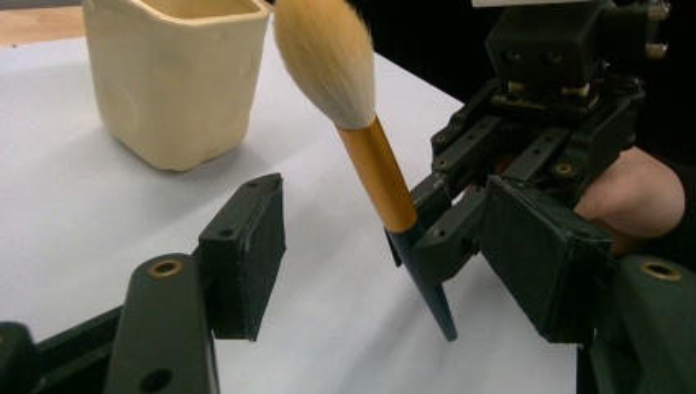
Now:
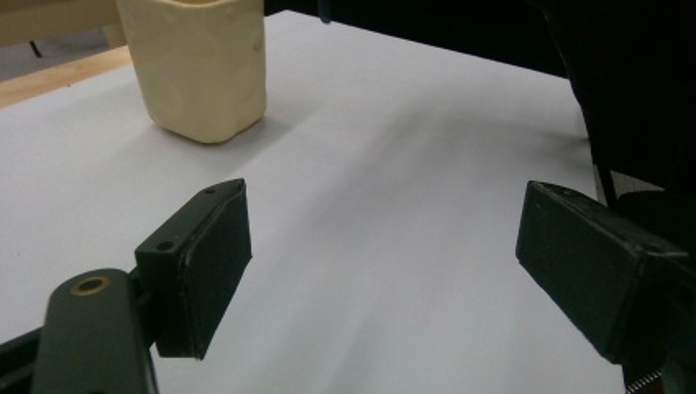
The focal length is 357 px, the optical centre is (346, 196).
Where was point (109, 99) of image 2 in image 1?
[60, 77]
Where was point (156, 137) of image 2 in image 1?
[104, 145]
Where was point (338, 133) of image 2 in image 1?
[320, 184]
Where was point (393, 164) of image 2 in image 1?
[370, 240]
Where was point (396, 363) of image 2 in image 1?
out of view
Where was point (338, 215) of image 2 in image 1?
[294, 301]
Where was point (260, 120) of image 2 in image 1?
[235, 149]
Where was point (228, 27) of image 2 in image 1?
[215, 50]
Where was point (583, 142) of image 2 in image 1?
hidden
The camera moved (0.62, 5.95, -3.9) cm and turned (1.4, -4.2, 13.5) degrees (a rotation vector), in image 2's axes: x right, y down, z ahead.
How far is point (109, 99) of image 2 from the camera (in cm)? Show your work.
Same point in image 1: (60, 77)
Lens distortion: small
With the camera's turn undone = (60, 77) rotated by (-1.4, 4.2, -13.5) degrees = (85, 155)
Disparity in y = 155 - 99 = 56 px
Pixels from centre = 155 - 196 = -41 px
Depth = (focal length * move down - pixels from centre * move ahead) / disparity = (357 * 5.95 - (-41) * (-3.9)) / 56 = (2124.15 - 159.9) / 56 = 1964.25 / 56 = 35.1 cm
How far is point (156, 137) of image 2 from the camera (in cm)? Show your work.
Same point in image 1: (104, 145)
Lens distortion: small
With the camera's turn undone = (104, 145) rotated by (-1.4, 4.2, -13.5) degrees = (137, 208)
Disparity in y = 208 - 137 = 71 px
Pixels from centre = 208 - 196 = 12 px
Depth = (focal length * move down - pixels from centre * move ahead) / disparity = (357 * 5.95 - 12 * (-3.9)) / 71 = (2124.15 - (-46.8)) / 71 = 2170.95 / 71 = 30.6 cm
